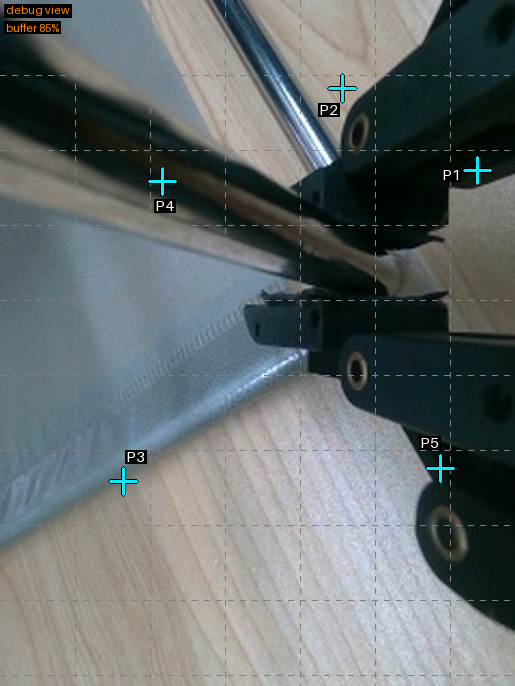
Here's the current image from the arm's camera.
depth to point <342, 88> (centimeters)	12.5
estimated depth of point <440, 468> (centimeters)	6.4
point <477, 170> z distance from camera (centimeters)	6.8
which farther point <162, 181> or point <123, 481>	point <123, 481>
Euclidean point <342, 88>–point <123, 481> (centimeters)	14.2
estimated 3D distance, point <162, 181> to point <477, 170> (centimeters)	4.9
